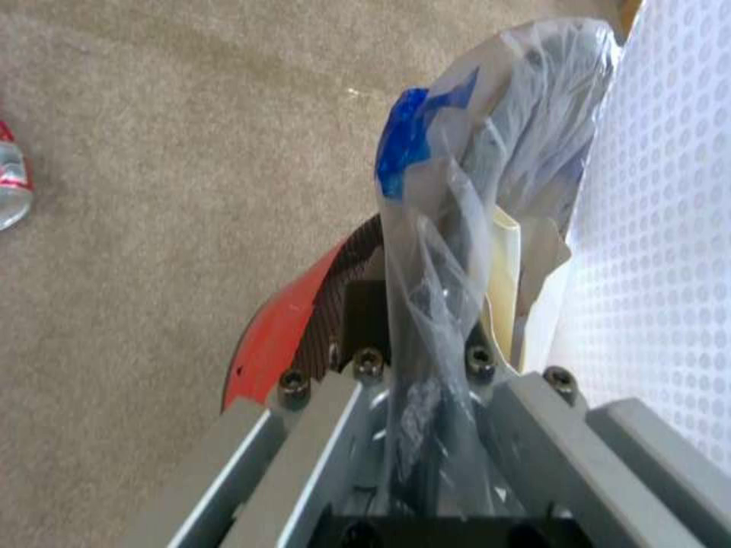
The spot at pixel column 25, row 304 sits 34.8 cm from the camera.
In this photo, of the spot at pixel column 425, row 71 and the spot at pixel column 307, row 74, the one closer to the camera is the spot at pixel column 307, row 74.
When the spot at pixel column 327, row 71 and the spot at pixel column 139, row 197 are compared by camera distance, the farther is the spot at pixel column 327, row 71.
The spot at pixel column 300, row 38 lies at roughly 58.6 cm from the camera.
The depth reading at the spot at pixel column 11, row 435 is 32.4 cm.
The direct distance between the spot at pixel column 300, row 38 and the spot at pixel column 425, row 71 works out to 25.4 cm.
